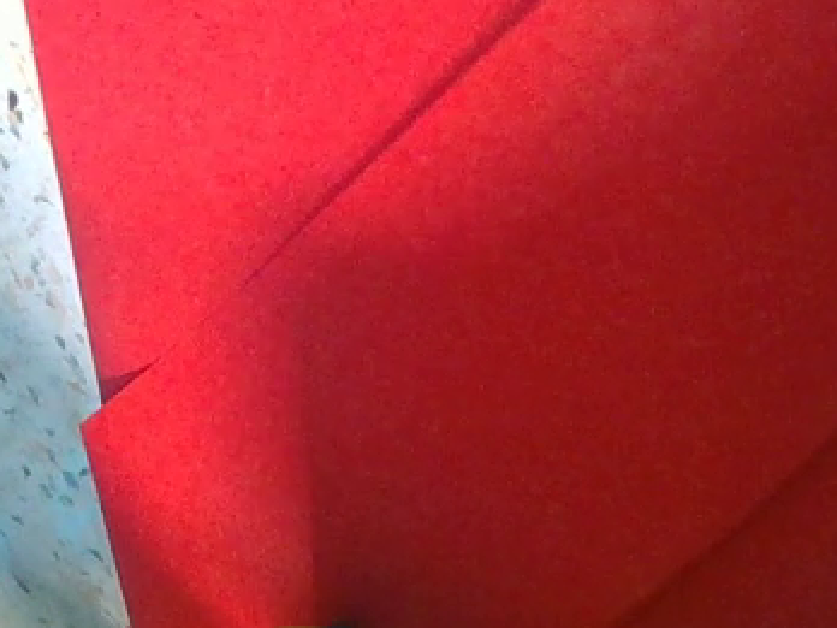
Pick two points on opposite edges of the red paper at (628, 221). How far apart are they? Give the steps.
True span ≈ 2.8 cm
Endpoints: (479, 62), (829, 436)
Apparent span = sqrt((829 - 479)^2 + (436 - 62)^2) = 512 px
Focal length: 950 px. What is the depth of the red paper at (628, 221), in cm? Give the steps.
Distance from the camera = focal length * true span / apparent span = 950 * 2.8 / 512 = 5.2 cm
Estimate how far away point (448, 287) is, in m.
0.064
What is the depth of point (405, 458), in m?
0.074
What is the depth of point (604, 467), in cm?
6.2
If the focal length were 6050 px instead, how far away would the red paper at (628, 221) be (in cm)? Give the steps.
Distance from the camera = focal length * true span / apparent span = 6050 * 2.8 / 512 = 33.1 cm
